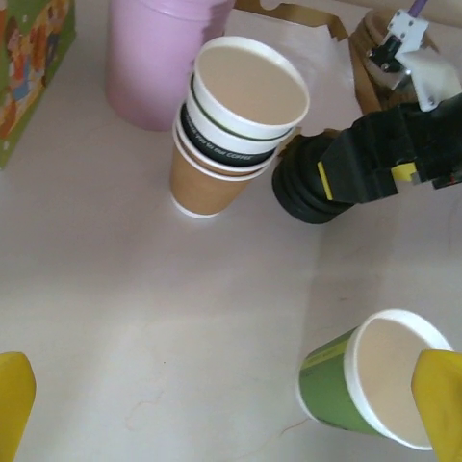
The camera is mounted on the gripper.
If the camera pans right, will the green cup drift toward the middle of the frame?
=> Yes
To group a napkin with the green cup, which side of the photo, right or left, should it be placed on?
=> Right
